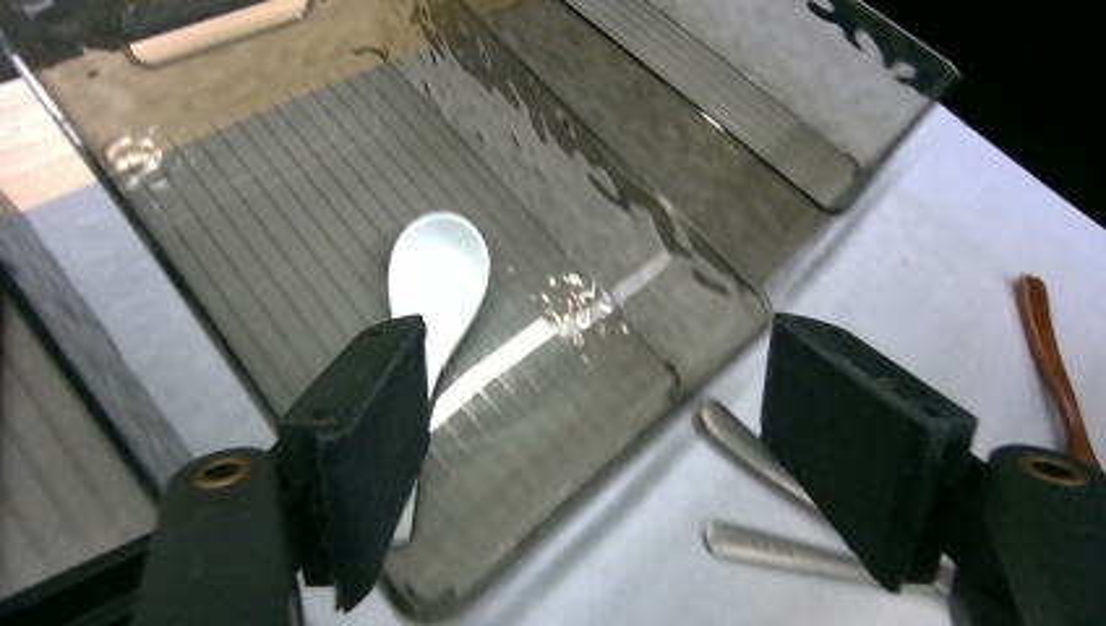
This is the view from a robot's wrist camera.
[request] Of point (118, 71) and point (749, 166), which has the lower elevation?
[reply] point (118, 71)
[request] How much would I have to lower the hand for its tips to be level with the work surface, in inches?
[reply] 5.3
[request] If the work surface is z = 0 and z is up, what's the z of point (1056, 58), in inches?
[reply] 0.9
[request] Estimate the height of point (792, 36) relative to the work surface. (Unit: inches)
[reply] 1.6
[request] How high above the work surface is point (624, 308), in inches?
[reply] 0.0
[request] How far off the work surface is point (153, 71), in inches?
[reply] 1.2
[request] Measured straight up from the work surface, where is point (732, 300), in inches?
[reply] 2.5
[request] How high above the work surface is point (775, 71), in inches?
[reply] 0.7
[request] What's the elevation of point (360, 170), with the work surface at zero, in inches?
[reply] 0.0
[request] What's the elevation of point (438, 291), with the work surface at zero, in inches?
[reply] 0.7
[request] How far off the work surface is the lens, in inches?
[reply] 9.3
